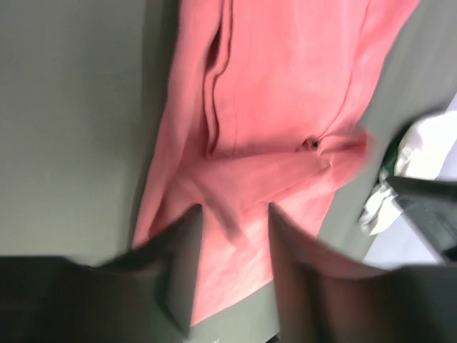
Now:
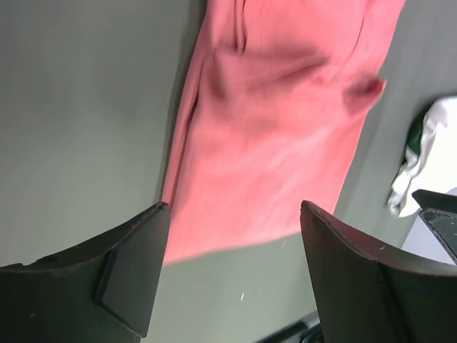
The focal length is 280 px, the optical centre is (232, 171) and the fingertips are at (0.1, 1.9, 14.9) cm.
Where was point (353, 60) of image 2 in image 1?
[338, 118]
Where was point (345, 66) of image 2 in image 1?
[330, 127]
